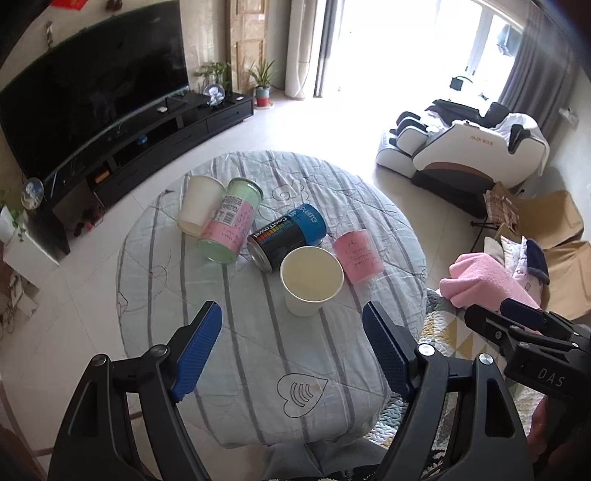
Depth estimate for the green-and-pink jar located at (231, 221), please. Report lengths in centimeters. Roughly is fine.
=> Looks like 32 cm.
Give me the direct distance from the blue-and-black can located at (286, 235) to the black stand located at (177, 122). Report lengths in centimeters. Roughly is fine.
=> It comes to 160 cm.
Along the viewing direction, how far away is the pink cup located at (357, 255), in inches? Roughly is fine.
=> Its depth is about 12 in.
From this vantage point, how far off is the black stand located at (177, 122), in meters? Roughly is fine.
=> Around 1.37 m.
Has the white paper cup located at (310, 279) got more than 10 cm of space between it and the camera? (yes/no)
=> Yes.
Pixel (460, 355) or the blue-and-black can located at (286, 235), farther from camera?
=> Pixel (460, 355), I'd say.
